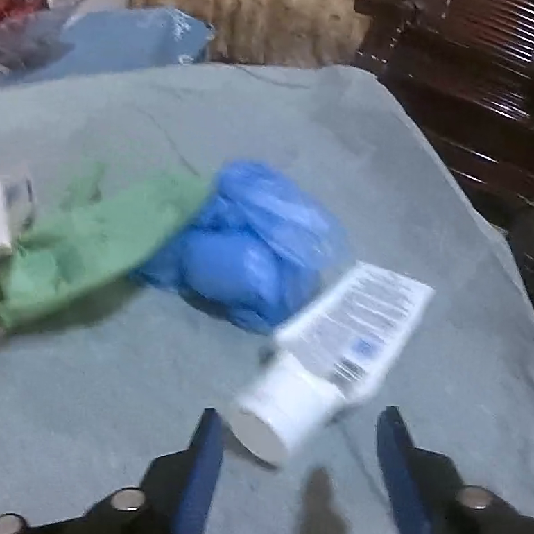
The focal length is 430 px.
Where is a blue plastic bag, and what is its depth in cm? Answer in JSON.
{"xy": [255, 253], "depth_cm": 18.5}
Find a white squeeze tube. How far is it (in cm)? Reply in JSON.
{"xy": [297, 397], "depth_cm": 14.3}
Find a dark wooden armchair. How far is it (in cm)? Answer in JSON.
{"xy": [474, 46], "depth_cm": 131.7}
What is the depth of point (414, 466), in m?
0.088
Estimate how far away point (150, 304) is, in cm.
19.5
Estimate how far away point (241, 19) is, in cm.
176.1
